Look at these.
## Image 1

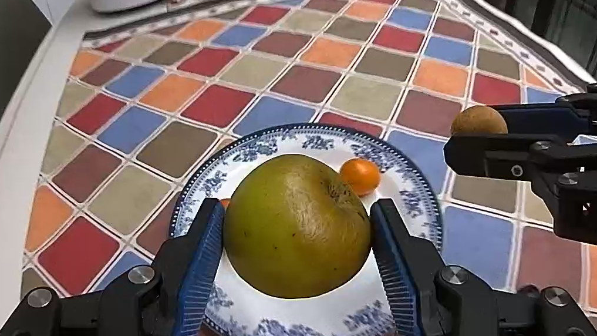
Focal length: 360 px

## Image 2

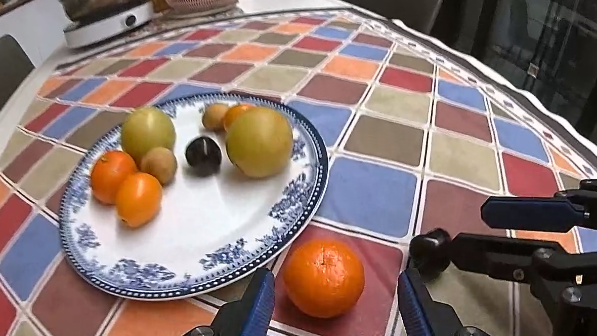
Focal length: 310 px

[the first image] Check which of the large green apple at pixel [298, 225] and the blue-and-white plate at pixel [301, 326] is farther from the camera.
the blue-and-white plate

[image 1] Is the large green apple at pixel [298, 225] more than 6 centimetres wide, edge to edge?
no

